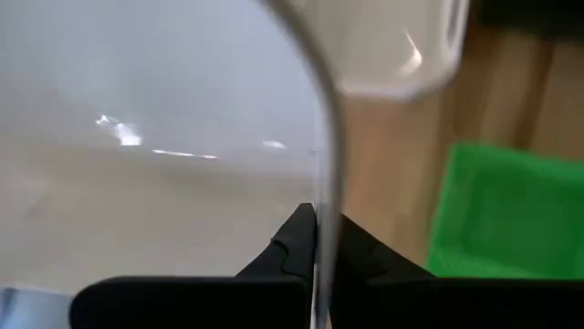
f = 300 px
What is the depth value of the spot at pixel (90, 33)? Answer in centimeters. ~11.2 centimeters.
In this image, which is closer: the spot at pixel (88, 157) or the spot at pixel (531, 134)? The spot at pixel (88, 157).
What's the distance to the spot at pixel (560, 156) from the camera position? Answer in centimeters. ~27.7 centimeters.
